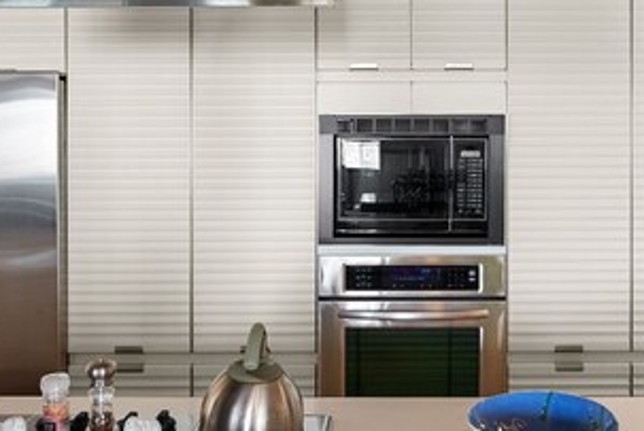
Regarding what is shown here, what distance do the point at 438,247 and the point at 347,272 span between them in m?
0.33

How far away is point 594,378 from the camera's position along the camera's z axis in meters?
2.63

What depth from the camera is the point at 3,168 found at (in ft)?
8.72

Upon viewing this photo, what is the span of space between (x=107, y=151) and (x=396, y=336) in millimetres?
1220

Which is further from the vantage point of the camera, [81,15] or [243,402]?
[81,15]

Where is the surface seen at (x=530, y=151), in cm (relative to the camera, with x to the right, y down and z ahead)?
(76, -23, 259)

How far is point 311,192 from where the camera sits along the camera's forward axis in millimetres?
2685

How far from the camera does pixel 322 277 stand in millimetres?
2661

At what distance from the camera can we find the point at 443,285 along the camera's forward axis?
2606mm

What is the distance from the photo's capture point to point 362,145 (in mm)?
2638

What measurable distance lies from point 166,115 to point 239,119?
258 mm

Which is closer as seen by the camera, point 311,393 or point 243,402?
point 243,402

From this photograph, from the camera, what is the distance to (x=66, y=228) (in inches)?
109

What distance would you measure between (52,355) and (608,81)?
2.19 metres

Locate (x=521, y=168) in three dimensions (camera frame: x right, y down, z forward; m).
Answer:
(0.73, -0.17, 2.59)

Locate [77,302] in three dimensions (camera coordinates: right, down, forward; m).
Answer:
(-0.85, 0.30, 2.81)

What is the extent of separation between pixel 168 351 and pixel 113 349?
195 mm

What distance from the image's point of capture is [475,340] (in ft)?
8.54

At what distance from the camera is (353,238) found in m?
2.65

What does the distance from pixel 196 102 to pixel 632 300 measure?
5.69ft
